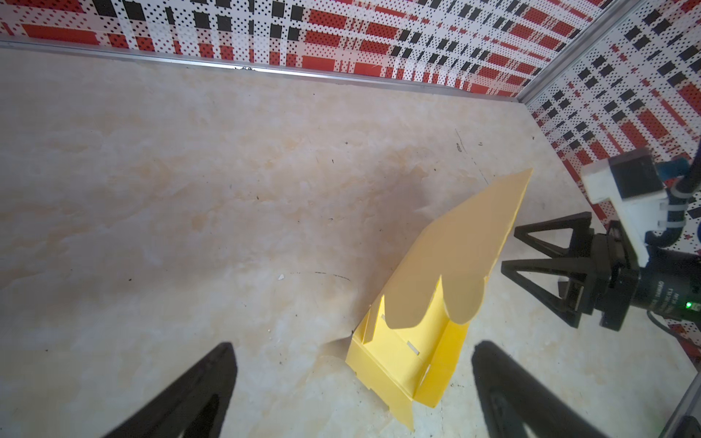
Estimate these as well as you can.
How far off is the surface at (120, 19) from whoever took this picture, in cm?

about 33.6 centimetres

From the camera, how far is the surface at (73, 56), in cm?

about 31.1 centimetres

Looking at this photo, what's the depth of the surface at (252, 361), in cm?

about 25.0 centimetres

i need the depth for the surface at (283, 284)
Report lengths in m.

about 0.291 metres

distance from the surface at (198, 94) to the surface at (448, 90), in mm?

about 560 millimetres

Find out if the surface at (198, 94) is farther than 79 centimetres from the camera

nope

